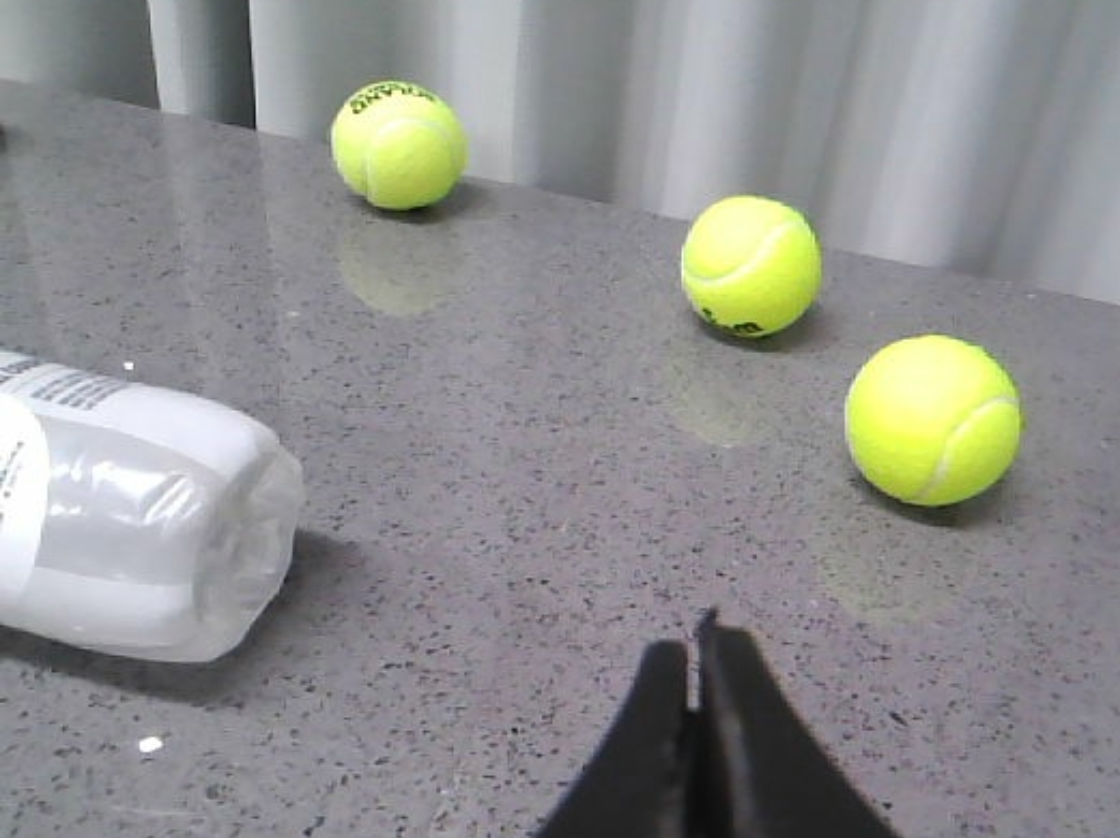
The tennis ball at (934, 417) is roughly 6.5 cm across.
